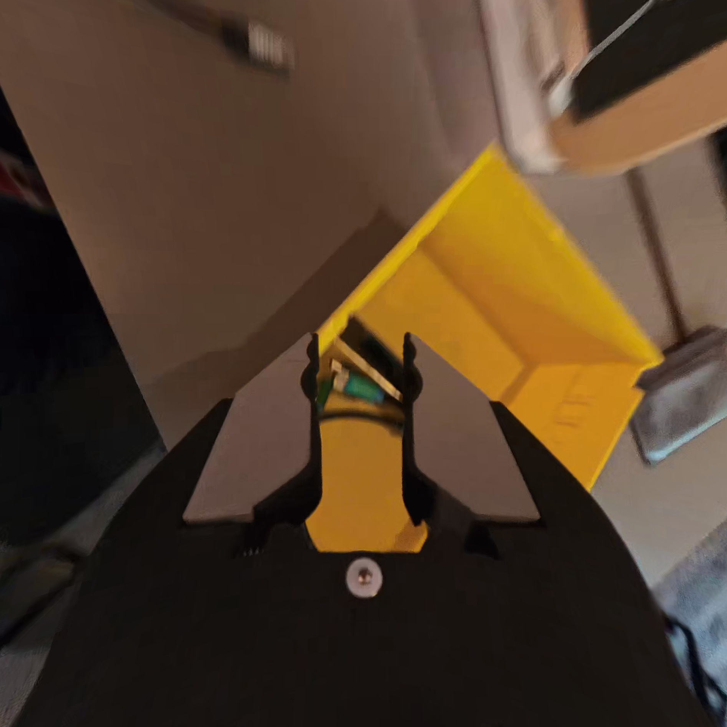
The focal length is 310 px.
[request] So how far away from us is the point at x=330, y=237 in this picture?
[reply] About 27.6cm
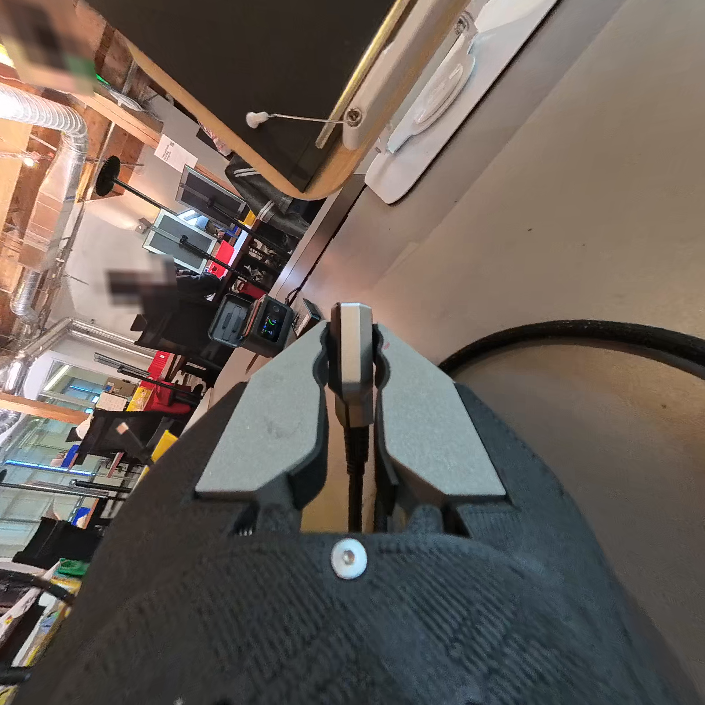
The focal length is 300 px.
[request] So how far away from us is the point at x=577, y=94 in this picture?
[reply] About 18.2cm
